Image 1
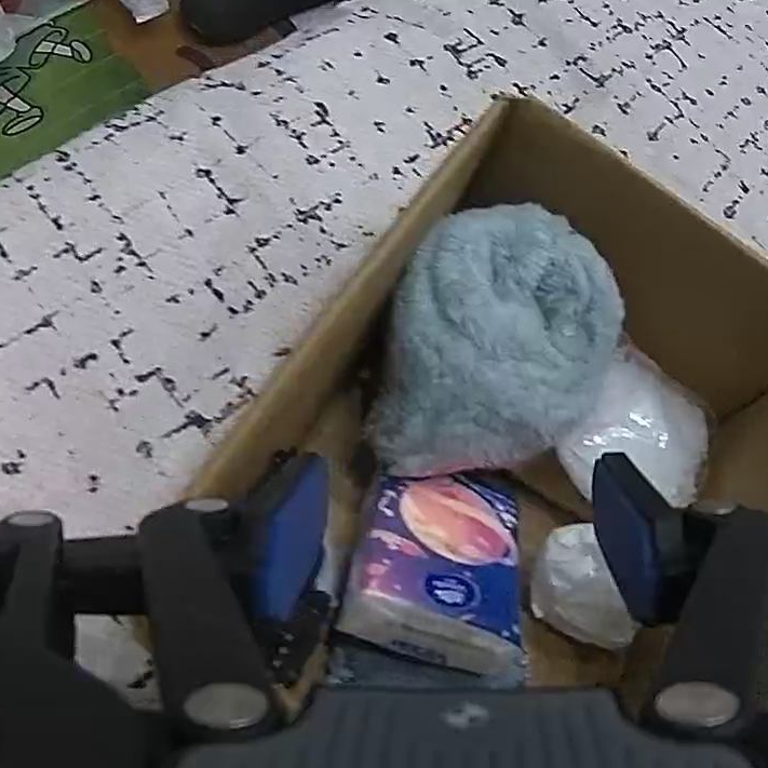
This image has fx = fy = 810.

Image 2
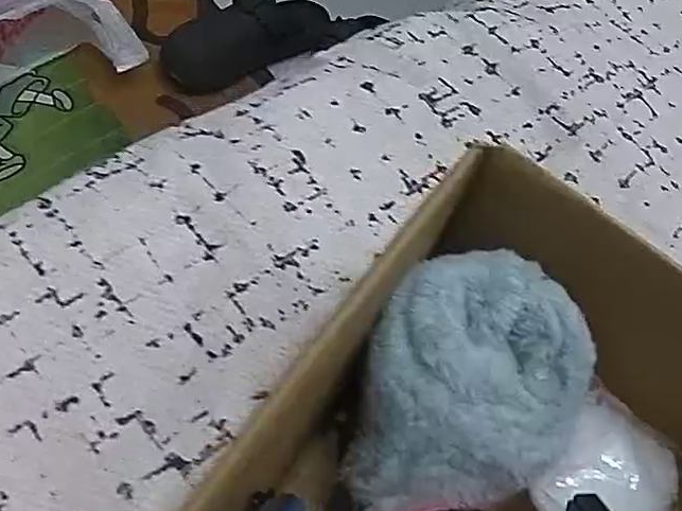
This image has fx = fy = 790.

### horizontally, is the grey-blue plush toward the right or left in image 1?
right

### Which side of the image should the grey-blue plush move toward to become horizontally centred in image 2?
left

